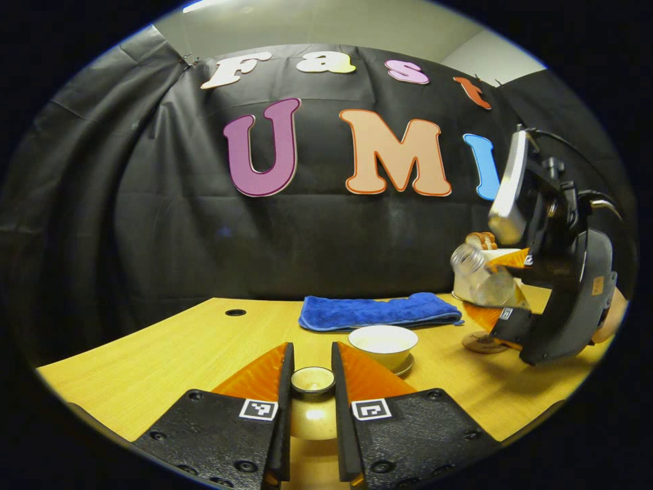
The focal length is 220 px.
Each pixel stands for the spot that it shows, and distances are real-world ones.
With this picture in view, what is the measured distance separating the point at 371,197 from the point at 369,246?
15.2 centimetres

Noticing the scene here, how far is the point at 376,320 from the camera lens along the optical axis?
0.362 metres

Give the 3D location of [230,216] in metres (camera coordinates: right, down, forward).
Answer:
(-0.287, -0.098, 0.601)

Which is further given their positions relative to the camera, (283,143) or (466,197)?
(466,197)

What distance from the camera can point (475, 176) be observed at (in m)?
0.557

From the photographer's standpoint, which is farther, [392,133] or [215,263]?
[215,263]

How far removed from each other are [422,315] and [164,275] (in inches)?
26.94

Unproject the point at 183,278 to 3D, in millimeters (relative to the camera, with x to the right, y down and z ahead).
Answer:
(-438, 117, 560)

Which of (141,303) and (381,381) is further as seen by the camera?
(141,303)

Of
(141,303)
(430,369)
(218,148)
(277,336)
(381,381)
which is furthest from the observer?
(218,148)

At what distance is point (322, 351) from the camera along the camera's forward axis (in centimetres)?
29.9

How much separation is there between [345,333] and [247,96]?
853 mm

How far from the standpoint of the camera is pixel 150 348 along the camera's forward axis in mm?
220

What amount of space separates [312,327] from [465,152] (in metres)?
0.739

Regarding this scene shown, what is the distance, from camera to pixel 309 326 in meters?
0.384

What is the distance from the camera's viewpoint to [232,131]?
0.548 meters

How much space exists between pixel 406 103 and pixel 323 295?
767mm

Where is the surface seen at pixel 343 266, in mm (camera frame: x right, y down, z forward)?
(49, 68, 607)

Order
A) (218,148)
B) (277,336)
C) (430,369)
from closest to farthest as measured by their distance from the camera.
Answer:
(430,369)
(277,336)
(218,148)

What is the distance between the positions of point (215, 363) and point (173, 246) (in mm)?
476

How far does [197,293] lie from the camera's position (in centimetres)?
58.7

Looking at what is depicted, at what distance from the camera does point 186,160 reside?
1.815ft

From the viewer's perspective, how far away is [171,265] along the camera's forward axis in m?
0.534
